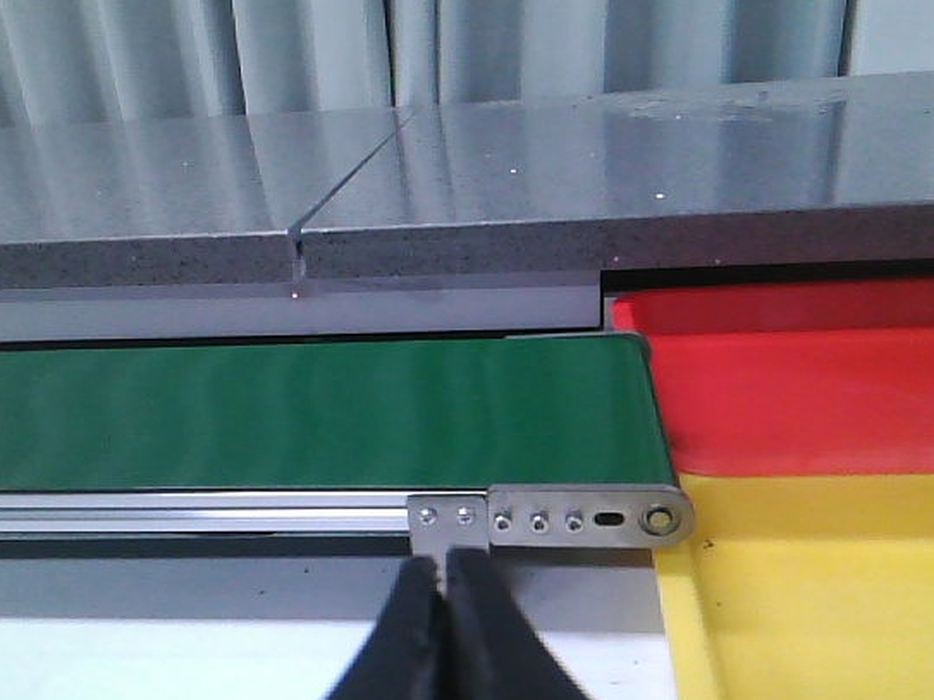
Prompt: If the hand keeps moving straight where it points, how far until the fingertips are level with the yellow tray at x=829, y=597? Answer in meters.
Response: That'd be 0.213 meters.

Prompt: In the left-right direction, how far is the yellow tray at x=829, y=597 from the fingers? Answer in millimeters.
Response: For the yellow tray at x=829, y=597: 163 millimeters to the right.

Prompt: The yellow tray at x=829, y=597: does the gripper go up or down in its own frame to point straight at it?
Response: To aim directly at the yellow tray at x=829, y=597, the end effector must shift, in its own frame, down.

